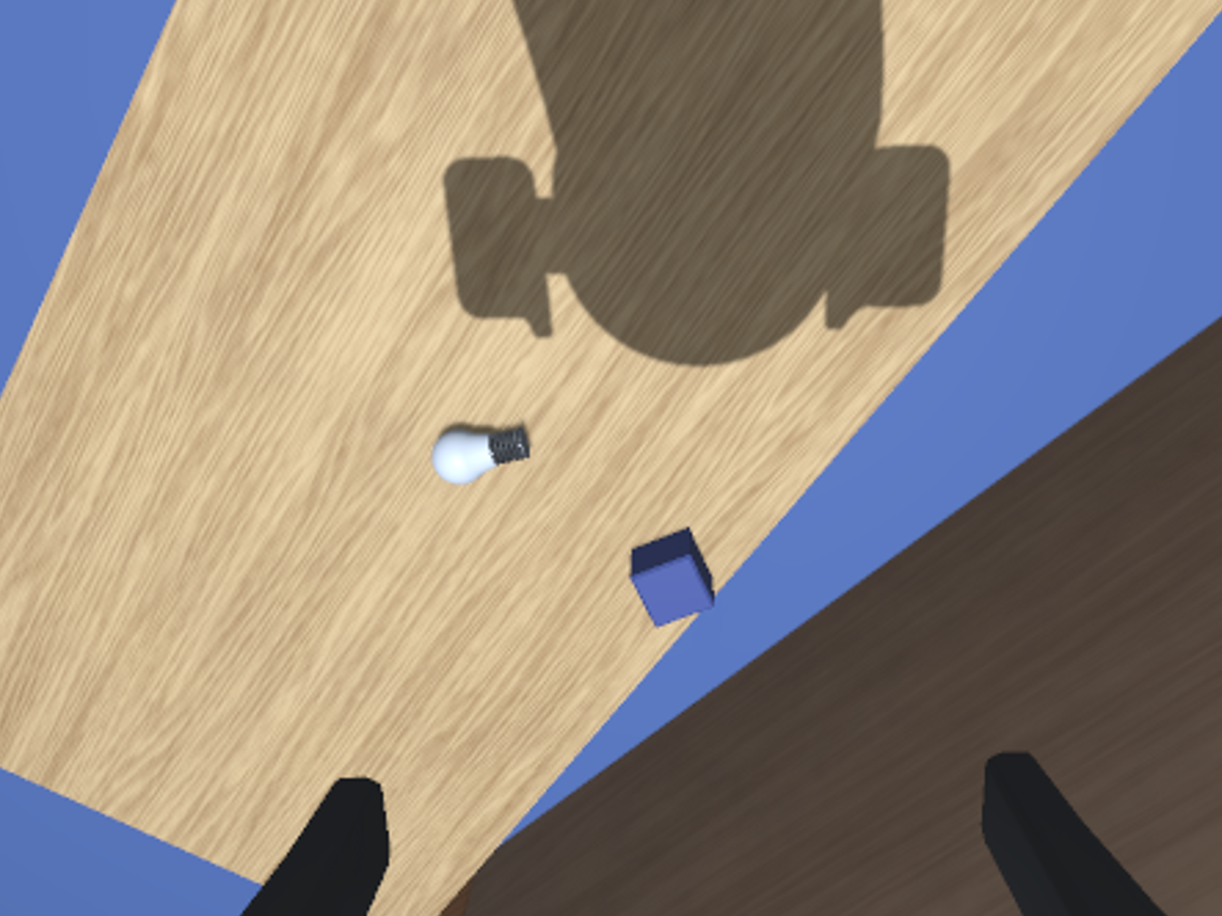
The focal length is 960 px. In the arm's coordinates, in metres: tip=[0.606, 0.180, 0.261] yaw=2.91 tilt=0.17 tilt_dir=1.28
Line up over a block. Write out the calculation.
Block: at (671, 578)
Going straight down, the gripper lands at: (674, 320)
Gap right in the image: about -0.005 m
Gap up in the image: about -0.106 m
Image right, in the arm's axes = (cos(yaw), sin(yaw)) = (cos(2.91), sin(2.91)) = (-0.973, 0.230)
Image up, in the arm's axes = (-sin(yaw), cos(yaw)) = (-0.230, -0.973)
Move = gap right * image right + gap up * image up = -0.005 * (-0.973, 0.230) + (-0.106) * (-0.230, -0.973) = (0.029, 0.102) m
Target = tip + move = (0.606, 0.180) + (0.029, 0.102) = (0.635, 0.282) m
Distance to move = sqrt(0.029^2 + 0.102^2) = 0.106 m
Lined up before the move (within 0.02 m)? 0.106 >= 0.02, so no
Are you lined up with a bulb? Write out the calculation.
Bulb: at (475, 453)
Going straight down, the gripper lands at: (674, 320)
Gap right in the image: about -0.085 m
Gap up in the image: about -0.049 m
Image right, in the arm's axes = (cos(yaw), sin(yaw)) = (cos(2.91), sin(2.91)) = (-0.973, 0.230)
Image up, in the arm's axes = (-sin(yaw), cos(yaw)) = (-0.230, -0.973)
Move = gap right * image right + gap up * image up = -0.085 * (-0.973, 0.230) + (-0.049) * (-0.230, -0.973) = (0.094, 0.028) m
Target = tip + move = (0.606, 0.180) + (0.094, 0.028) = (0.700, 0.208) m
Distance to move = sqrt(0.094^2 + 0.028^2) = 0.098 m
Lined up (within 0.02 m)? 0.098 >= 0.02, so no
